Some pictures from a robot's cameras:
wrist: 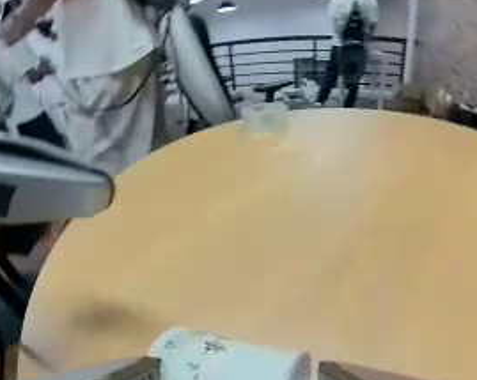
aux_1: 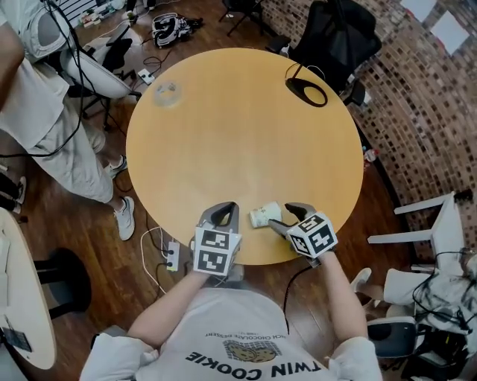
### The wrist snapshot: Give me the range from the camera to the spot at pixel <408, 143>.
0.517 m

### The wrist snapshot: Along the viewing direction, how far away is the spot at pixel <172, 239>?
0.327 m

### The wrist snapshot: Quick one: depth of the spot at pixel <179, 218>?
0.367 m

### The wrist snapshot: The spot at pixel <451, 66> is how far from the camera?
2.472 m

